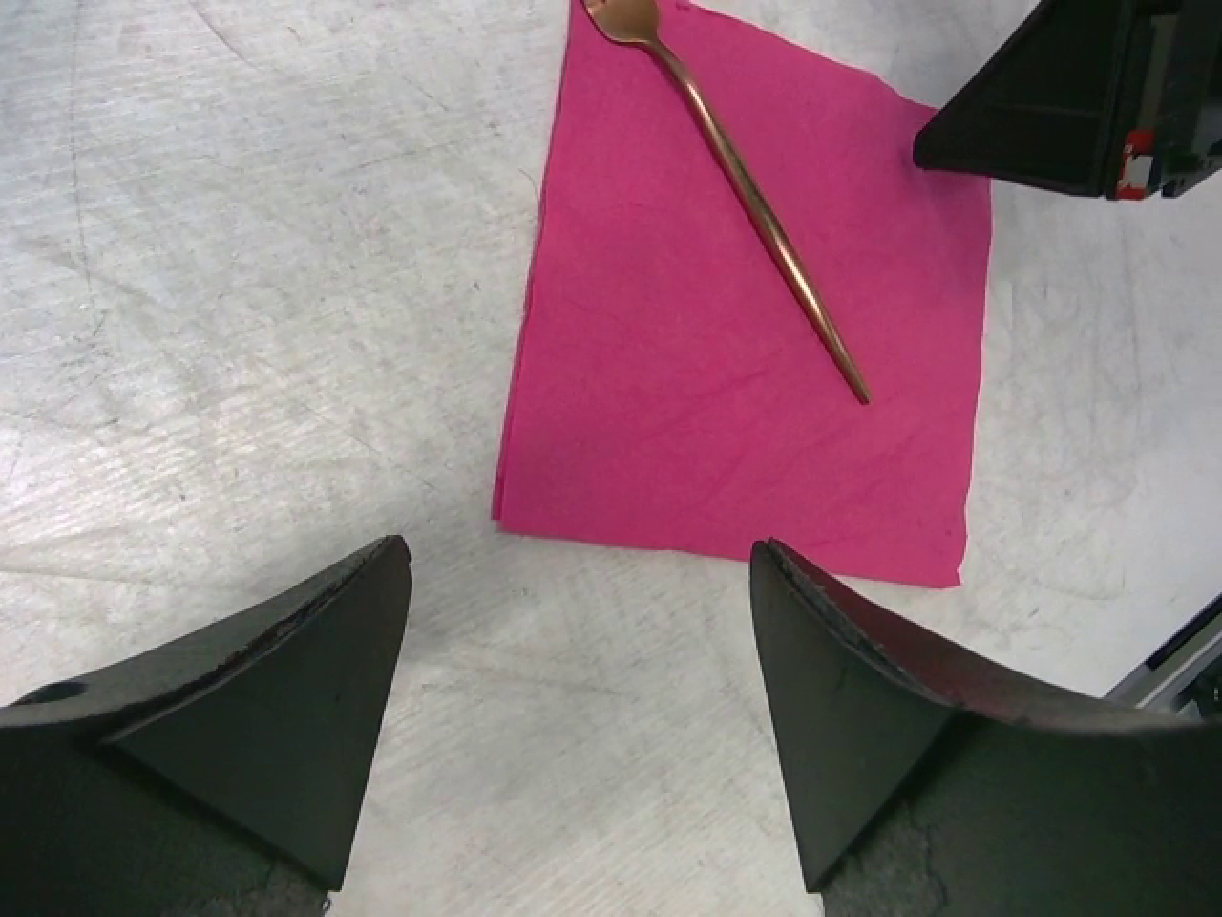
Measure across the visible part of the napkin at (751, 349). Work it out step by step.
Physical size: about 20.0 cm
Edge pixels: (725, 556), (790, 44)
Size in pixels = sqrt((790 - 725)^2 + (556 - 44)^2) = 516 px
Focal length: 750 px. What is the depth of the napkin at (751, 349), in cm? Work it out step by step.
Distance = focal length * physical size / size in pixels = 750 * 20.0 / 516 = 29.1 cm
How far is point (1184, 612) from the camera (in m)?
0.368
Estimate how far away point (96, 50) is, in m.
0.203
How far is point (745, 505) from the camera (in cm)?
27.2
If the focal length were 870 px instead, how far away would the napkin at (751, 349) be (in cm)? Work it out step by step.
Distance = focal length * physical size / size in pixels = 870 * 20.0 / 516 = 33.7 cm
